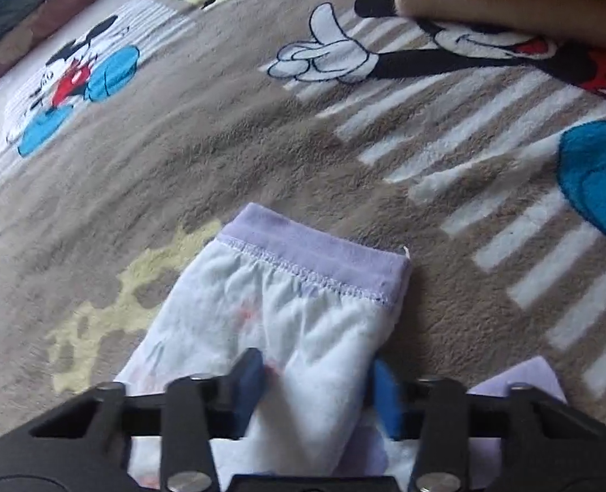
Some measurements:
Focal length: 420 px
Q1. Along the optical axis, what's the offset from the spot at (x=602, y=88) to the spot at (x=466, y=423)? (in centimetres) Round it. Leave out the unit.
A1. -11

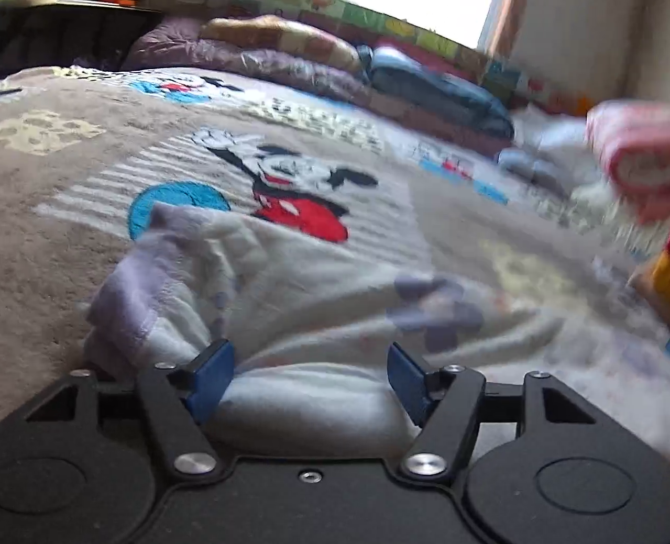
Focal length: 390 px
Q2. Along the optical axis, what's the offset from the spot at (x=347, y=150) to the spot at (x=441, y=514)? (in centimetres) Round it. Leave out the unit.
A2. -56

